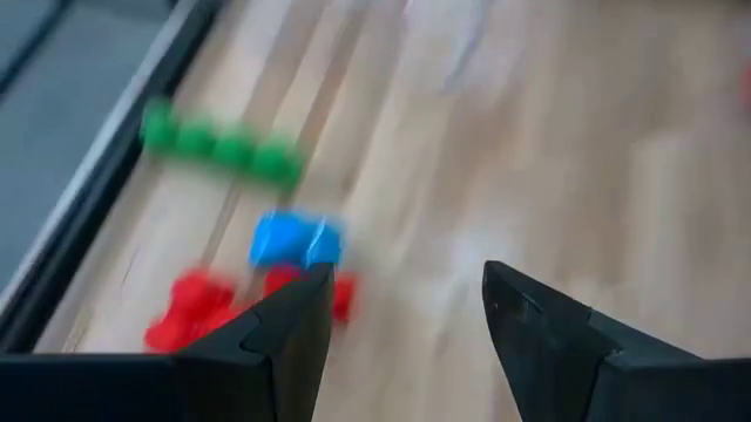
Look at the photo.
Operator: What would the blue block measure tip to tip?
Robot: about 6.0 centimetres
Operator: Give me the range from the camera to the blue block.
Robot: about 24.4 centimetres
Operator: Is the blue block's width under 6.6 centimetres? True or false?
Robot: true
